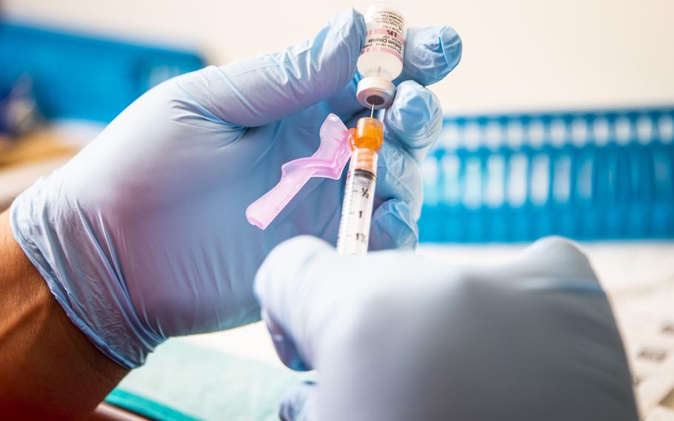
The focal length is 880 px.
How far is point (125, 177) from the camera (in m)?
0.31
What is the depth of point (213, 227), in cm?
32.5
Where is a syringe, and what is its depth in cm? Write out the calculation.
Pixel: (361, 188)
Endpoints: (350, 253), (372, 107)
Size in pixels = √((372 - 350)² + (253 - 107)²) = 148 px
Real size ≈ 4.9 cm
Distance from the camera = focal length · real size / size in pixels = 880 · 4.9 / 148 = 29.1 cm
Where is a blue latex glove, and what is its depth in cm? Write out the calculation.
Pixel: (203, 180)
Endpoints: (51, 284), (458, 47)
Size in pixels = √((458 - 51)² + (284 - 47)²) = 471 px
Real size ≈ 17.0 cm
Distance from the camera = focal length · real size / size in pixels = 880 · 17.0 / 471 = 31.8 cm
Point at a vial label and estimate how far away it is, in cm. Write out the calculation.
Pixel: (386, 33)
Endpoints: (384, 52), (387, 10)
Size in pixels = √((387 - 384)² + (52 - 10)²) = 42 px
Real size ≈ 1.4 cm
Distance from the camera = focal length · real size / size in pixels = 880 · 1.4 / 42 = 29.3 cm
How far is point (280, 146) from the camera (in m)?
0.34
